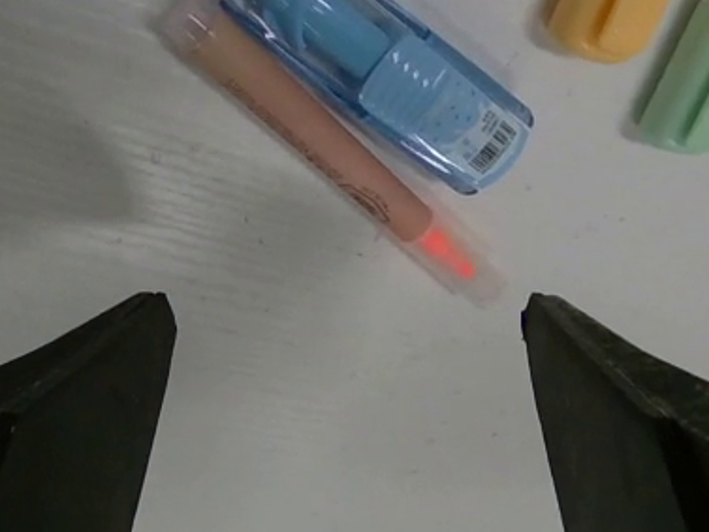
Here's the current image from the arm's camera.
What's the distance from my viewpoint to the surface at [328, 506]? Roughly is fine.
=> 253mm.
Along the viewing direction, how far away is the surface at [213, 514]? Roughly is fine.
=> 232mm.
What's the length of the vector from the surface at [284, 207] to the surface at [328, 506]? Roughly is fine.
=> 122mm.
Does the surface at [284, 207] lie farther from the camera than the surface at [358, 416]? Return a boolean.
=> False
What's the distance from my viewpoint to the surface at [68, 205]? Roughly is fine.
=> 156mm.
